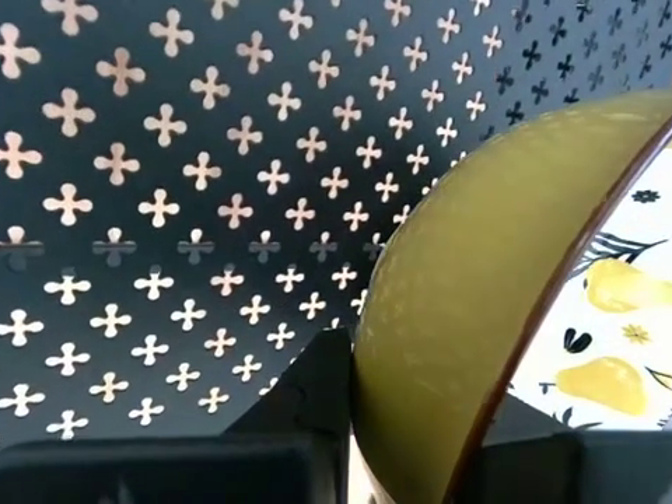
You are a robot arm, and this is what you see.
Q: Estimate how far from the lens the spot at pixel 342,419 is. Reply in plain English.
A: The camera is separated from the spot at pixel 342,419 by 6.4 centimetres.
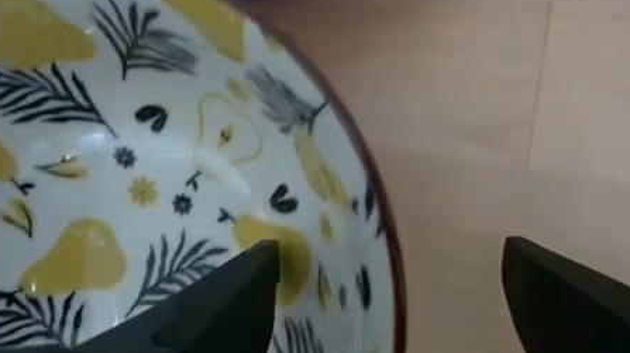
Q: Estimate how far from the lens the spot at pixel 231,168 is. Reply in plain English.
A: The camera is separated from the spot at pixel 231,168 by 11.9 centimetres.
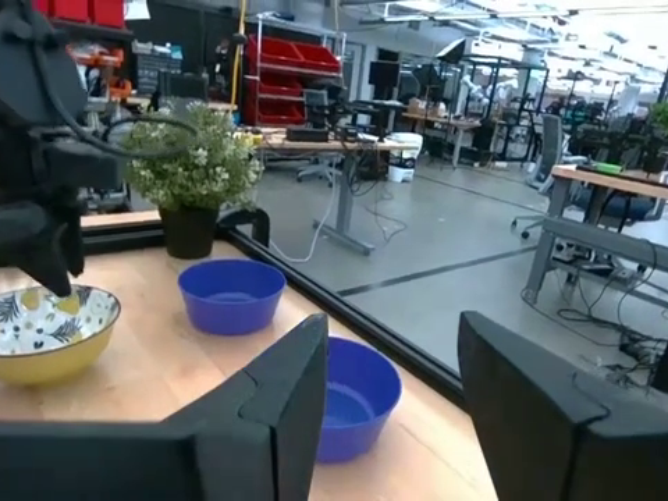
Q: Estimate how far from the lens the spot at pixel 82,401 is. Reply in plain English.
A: The camera is separated from the spot at pixel 82,401 by 37.7 centimetres.
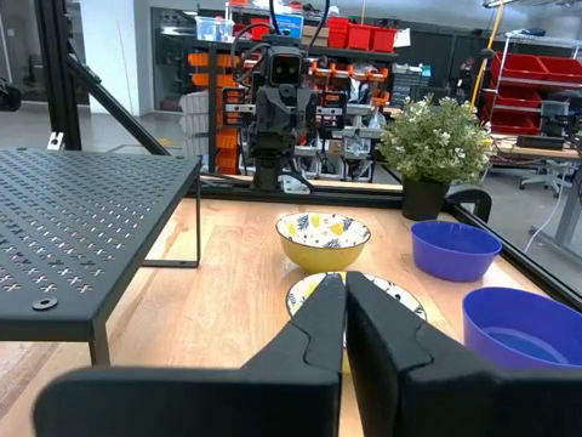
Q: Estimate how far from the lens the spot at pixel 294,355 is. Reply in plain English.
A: The camera is separated from the spot at pixel 294,355 by 6.0 centimetres.
